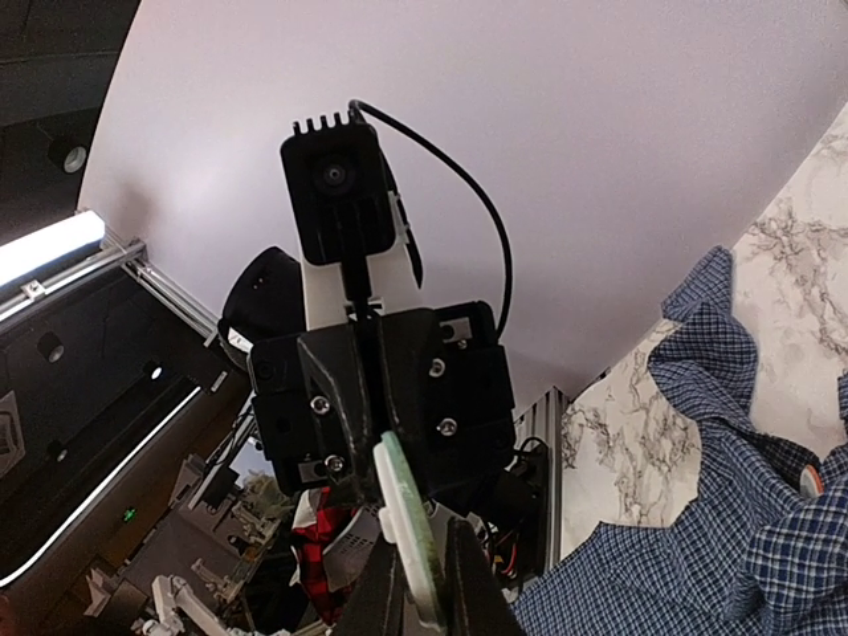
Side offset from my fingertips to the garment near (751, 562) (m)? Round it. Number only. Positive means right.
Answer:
0.11
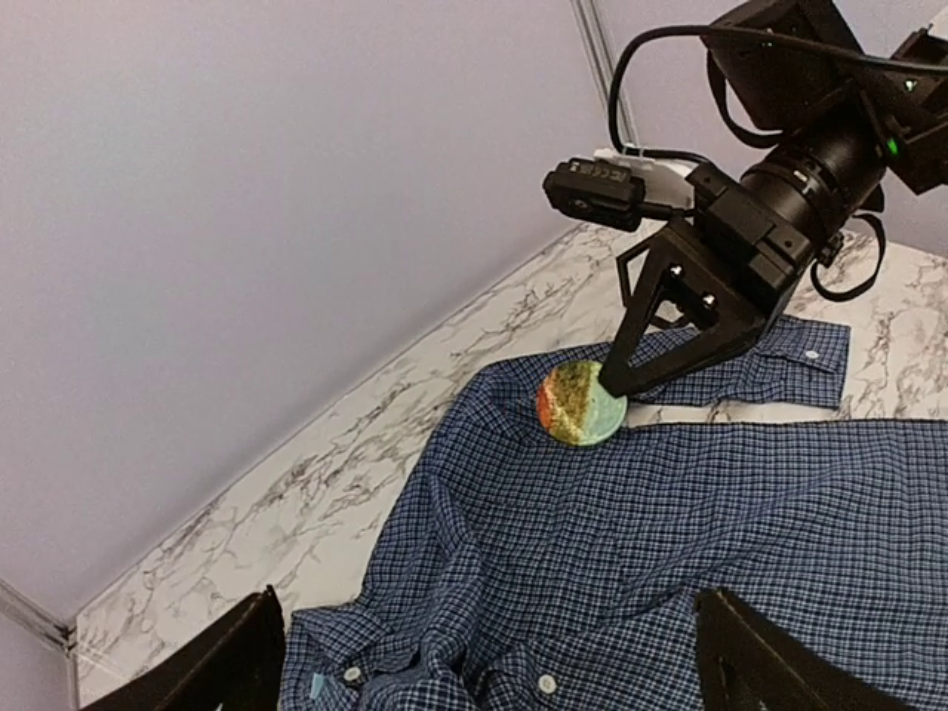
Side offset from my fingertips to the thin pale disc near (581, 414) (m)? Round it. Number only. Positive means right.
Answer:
0.04
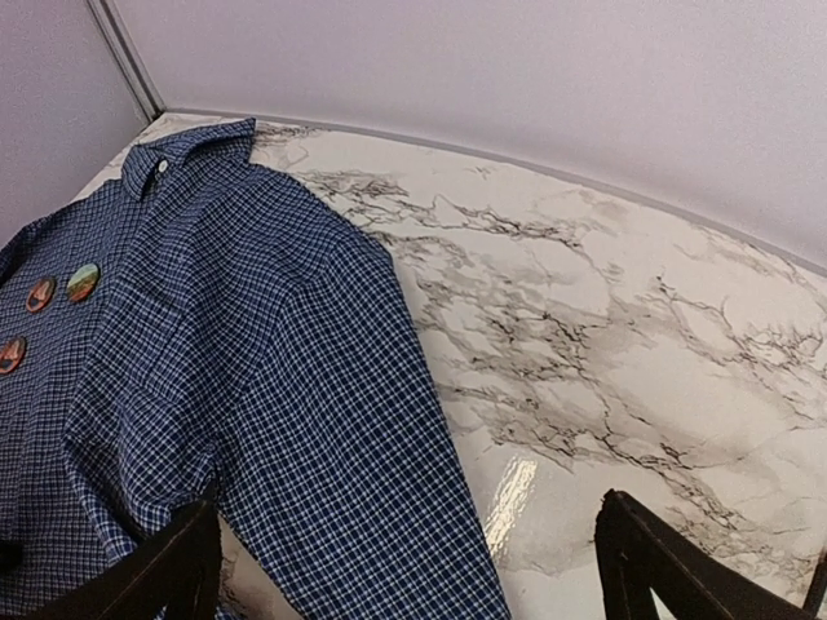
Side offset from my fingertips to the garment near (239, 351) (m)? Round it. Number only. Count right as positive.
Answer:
-0.11
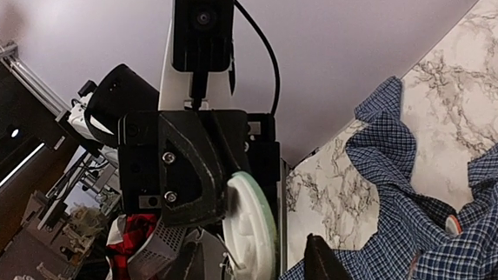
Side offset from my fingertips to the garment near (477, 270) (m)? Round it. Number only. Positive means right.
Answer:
0.12
